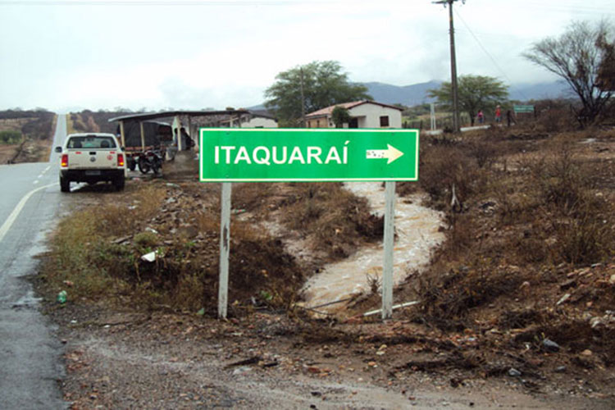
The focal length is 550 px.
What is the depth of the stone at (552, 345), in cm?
447.7
